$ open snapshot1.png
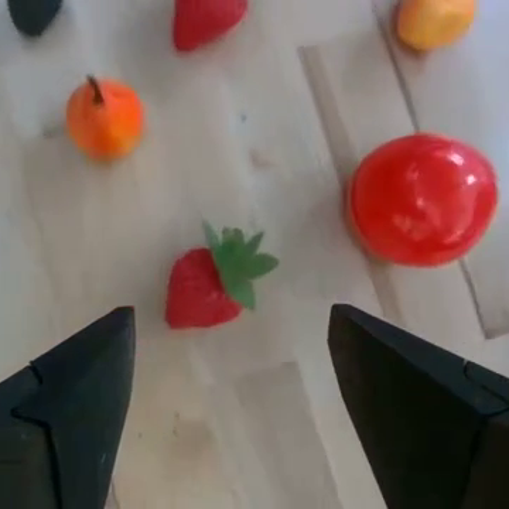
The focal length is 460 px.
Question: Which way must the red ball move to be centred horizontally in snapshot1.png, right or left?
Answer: Left.

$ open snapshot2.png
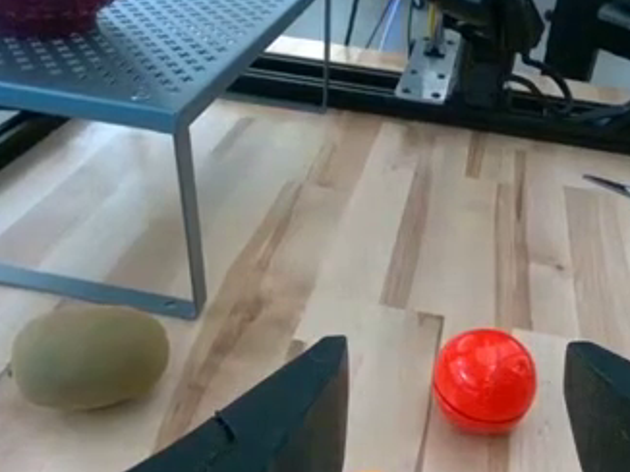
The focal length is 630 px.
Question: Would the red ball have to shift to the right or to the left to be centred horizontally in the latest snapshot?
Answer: Left.

